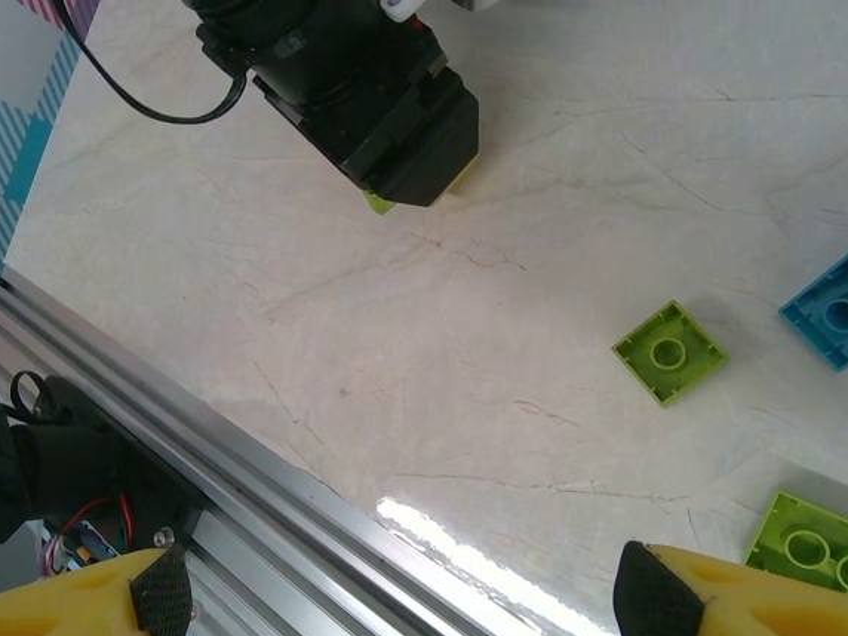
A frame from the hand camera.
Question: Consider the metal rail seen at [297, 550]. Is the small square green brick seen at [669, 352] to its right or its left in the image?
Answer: right

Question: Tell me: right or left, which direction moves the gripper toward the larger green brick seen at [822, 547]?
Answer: right

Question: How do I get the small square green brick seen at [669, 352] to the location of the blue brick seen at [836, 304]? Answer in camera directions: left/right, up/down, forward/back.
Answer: 52 millimeters right, then 17 millimeters up, then 22 millimeters back

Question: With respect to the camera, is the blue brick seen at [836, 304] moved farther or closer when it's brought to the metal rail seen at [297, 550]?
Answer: farther

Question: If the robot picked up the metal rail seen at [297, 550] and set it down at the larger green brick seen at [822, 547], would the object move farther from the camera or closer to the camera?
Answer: closer

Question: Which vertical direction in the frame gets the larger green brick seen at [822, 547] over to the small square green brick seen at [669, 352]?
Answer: up

